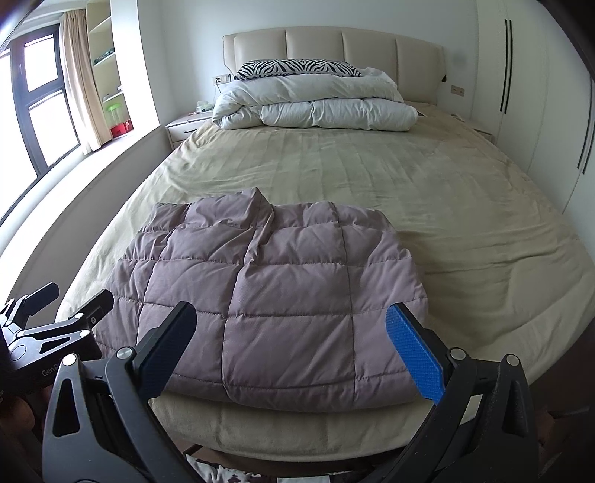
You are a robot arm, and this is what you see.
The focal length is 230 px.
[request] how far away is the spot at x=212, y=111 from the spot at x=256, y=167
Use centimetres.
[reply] The distance is about 143.2 centimetres.
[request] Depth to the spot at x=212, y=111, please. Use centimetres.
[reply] 161.6 centimetres.
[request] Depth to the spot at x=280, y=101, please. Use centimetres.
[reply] I'd say 83.8 centimetres.
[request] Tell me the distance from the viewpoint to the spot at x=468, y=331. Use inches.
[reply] Estimated at 9.6 inches.
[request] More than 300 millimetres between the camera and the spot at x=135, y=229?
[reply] yes
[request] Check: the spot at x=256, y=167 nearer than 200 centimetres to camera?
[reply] yes
